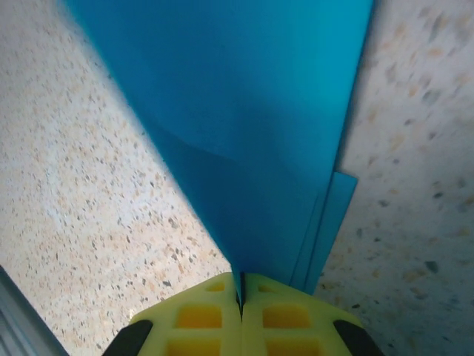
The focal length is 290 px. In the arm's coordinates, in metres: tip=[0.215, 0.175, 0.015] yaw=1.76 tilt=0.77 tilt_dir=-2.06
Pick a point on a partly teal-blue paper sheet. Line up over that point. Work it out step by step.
Partly teal-blue paper sheet: pixel (250, 99)
Going straight down, the gripper lands at: (258, 280)
Offset right in the image ≈ 0.001 m
Offset up in the image ≈ 0.061 m
Image right, in the arm's axes = (cos(yaw), sin(yaw)) = (cos(1.76), sin(1.76)) = (-0.188, 0.982)
Image up, in the arm's axes = (-sin(yaw), cos(yaw)) = (-0.982, -0.188)
Move = offset right × image right + offset up × image up = 0.001 × (-0.188, 0.982) + 0.061 × (-0.982, -0.188) = (-0.060, -0.010) m
New position = tip + move = (0.215, 0.175) + (-0.060, -0.010) = (0.155, 0.165) m
Distance to move = √((-0.060)² + (-0.010)²) = 0.061 m
Lined up to begin with (within 0.02 m)? 0.061 ≥ 0.02, so no
